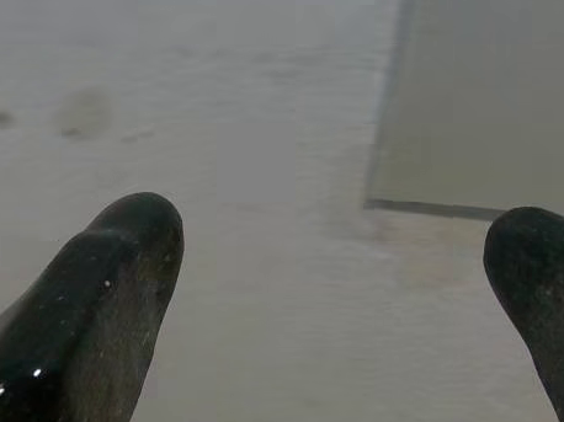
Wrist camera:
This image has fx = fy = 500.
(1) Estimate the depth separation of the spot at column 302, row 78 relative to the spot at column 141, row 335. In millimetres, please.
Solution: It's 154 millimeters deeper.
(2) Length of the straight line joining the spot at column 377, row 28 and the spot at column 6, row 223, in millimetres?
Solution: I'd say 222 millimeters.
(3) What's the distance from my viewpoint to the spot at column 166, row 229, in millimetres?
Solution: Maybe 93 millimeters.
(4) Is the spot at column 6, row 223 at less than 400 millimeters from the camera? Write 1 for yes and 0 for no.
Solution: 1
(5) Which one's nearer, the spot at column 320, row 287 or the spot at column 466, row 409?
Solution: I'd say the spot at column 320, row 287.
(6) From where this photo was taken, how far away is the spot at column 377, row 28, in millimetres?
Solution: 224 millimeters, roughly.
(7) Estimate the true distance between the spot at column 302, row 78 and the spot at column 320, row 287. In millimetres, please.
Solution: 123 millimeters or so.
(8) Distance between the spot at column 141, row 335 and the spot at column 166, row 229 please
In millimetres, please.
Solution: 19 millimeters
